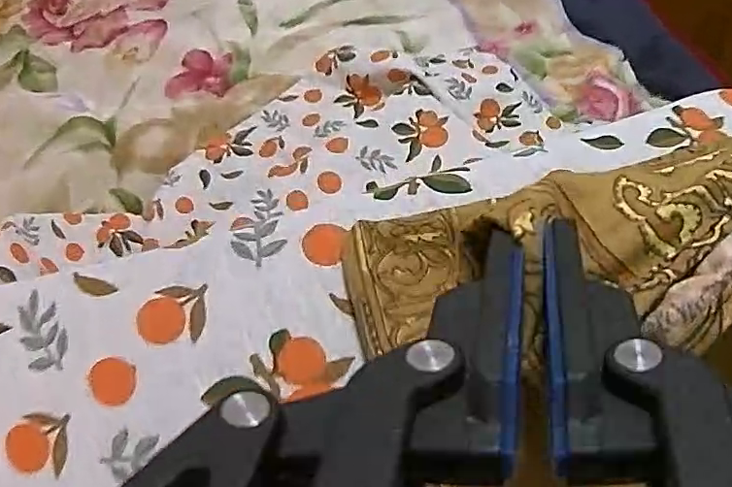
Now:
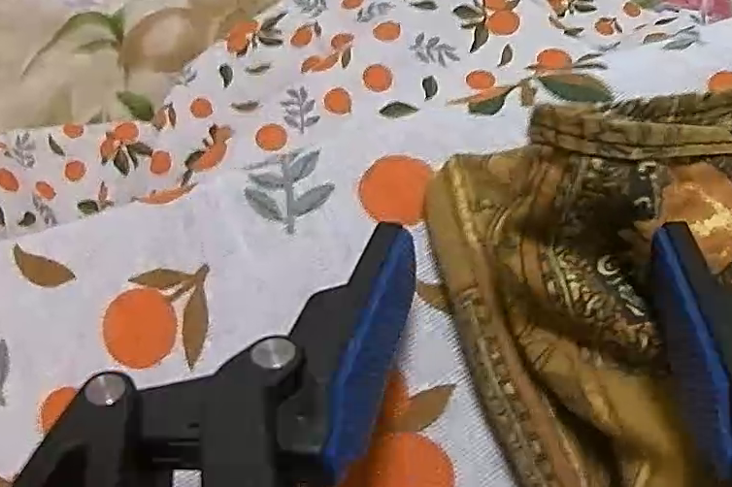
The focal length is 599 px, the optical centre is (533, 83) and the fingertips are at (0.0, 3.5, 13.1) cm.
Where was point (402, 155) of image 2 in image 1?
[330, 223]
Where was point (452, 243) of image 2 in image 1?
[355, 273]
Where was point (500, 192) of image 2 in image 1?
[384, 243]
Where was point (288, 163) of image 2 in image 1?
[258, 227]
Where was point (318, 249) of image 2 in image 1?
[276, 277]
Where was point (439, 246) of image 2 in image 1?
[348, 276]
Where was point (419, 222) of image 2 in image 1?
[338, 262]
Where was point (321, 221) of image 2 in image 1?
[278, 261]
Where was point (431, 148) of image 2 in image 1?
[347, 219]
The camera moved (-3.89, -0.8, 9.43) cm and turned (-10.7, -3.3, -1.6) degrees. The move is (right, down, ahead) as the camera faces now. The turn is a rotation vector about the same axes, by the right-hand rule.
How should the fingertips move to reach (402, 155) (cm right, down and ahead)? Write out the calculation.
In image 1: (330, 223)
Lens distortion: too large to triangulate
Depth by eye ≈ 16.1 cm
Right of the camera = (x − centre x) × depth ÷ focal length = (402 − 533) × 16.1 ÷ 599 = -3.5 cm
Down from the camera = (y − centre y) × depth ÷ focal length = (155 − 83) × 16.1 ÷ 599 = 1.9 cm
From the fingertips = (right, down, depth) − fingertips = (-3.5, 1.9, 16.1) − (0.0, 3.5, 13.1) = (-3.5, -1.6, 3.0) cm
Between the fingers? no
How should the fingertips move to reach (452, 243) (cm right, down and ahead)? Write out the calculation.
In image 1: (355, 273)
Lens distortion: too large to triangulate
Depth by eye ≈ 13.6 cm
Right of the camera = (x − centre x) × depth ÷ focal length = (452 − 533) × 13.6 ÷ 599 = -1.8 cm
Down from the camera = (y − centre y) × depth ÷ focal length = (243 − 83) × 13.6 ÷ 599 = 3.6 cm
From the fingertips = (right, down, depth) − fingertips = (-1.8, 3.6, 13.6) − (0.0, 3.5, 13.1) = (-1.8, 0.1, 0.5) cm
Between the fingers? yes
